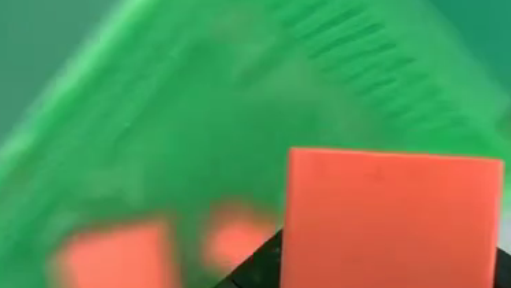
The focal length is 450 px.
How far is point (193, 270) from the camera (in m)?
0.17
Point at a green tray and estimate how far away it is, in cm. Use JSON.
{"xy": [271, 48], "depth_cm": 15.8}
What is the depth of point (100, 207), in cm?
15.2
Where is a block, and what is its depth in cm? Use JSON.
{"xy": [391, 229], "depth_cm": 6.7}
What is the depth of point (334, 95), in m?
0.17
